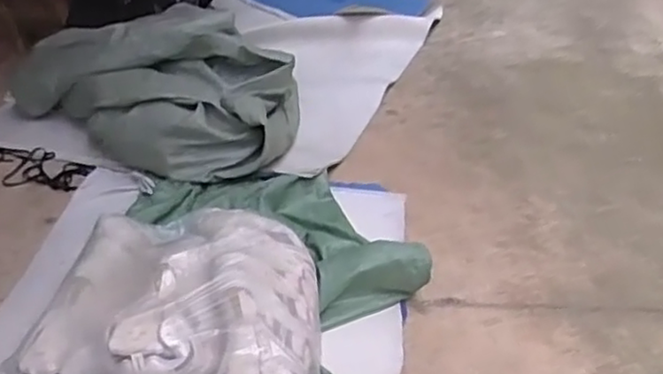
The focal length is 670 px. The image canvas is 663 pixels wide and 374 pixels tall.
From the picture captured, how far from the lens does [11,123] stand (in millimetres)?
1857

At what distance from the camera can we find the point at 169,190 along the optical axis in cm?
150.3

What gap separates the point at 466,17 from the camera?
2.40 m

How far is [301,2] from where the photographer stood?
235.9 cm

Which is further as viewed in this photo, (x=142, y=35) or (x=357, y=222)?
(x=142, y=35)

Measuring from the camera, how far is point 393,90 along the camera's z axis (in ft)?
6.40

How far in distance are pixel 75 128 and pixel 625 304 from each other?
1417 millimetres

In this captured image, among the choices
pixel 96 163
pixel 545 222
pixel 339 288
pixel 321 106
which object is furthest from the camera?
pixel 321 106

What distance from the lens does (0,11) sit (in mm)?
2219

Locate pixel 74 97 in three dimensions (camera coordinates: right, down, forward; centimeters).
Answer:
(-69.8, -24.4, 182.1)

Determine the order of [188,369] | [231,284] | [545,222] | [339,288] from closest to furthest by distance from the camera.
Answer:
[188,369]
[231,284]
[339,288]
[545,222]

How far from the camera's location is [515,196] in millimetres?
1556

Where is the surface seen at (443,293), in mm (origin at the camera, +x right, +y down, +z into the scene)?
(217, 206, 1304)

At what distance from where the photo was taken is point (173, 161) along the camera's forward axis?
1.59 metres

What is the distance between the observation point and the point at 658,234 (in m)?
1.55

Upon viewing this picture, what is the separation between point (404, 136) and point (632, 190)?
0.55m

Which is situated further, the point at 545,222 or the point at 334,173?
the point at 334,173

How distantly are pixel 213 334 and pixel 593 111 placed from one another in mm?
1216

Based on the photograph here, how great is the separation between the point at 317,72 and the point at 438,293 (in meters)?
0.94

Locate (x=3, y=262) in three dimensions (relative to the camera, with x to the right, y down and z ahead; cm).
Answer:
(-68.6, 15.8, 139.1)

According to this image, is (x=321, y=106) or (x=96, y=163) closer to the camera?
(x=96, y=163)

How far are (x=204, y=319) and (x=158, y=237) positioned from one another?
0.28 meters

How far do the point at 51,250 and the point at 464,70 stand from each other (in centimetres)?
134.6
